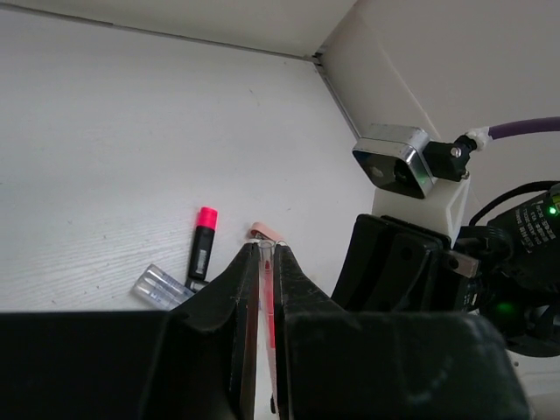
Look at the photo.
Which of the two, the surface at (173, 83) or the surface at (96, 250), is further from the camera?
The surface at (173, 83).
Find which of the surface at (528, 287) and the surface at (11, 259) lies farther from the camera.
The surface at (11, 259).
Estimate the camera's range to the surface at (57, 238).
Approx. 38.1 cm.
How far from the camera would you say the surface at (527, 353) is?
Approx. 26.9 cm.
How far off is the surface at (173, 83) from the surface at (528, 287)?
Approx. 57.4 cm.
Please tell me the depth of the surface at (116, 199) as seen from the camera.
Approx. 43.9 cm.
